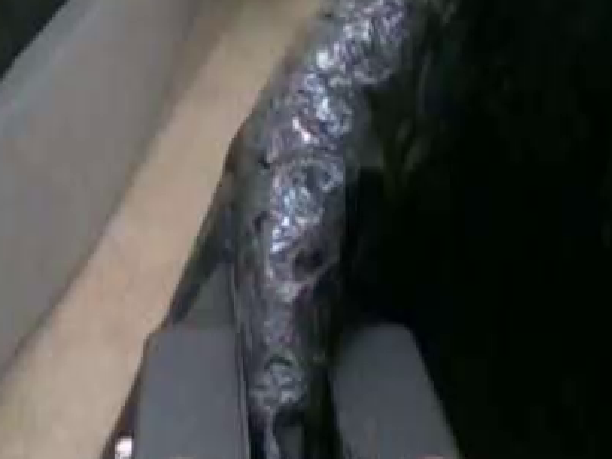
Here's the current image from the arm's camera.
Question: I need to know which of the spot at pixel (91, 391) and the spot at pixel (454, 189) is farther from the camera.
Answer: The spot at pixel (91, 391)

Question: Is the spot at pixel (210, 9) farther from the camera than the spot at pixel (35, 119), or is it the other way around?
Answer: The spot at pixel (210, 9)

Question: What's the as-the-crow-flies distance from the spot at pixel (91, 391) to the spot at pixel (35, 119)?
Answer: 22.6 cm

